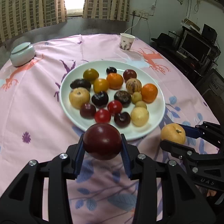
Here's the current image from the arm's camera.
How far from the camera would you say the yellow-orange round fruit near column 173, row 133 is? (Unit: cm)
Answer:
13.4 cm.
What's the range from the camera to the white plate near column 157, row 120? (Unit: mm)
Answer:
211 mm.
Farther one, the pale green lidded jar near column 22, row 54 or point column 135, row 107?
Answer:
The pale green lidded jar near column 22, row 54.
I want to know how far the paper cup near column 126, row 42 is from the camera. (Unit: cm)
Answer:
40.8 cm.
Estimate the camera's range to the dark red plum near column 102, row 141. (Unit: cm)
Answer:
9.2 cm.
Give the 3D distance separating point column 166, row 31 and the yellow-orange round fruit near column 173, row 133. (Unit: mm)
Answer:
1626 mm.
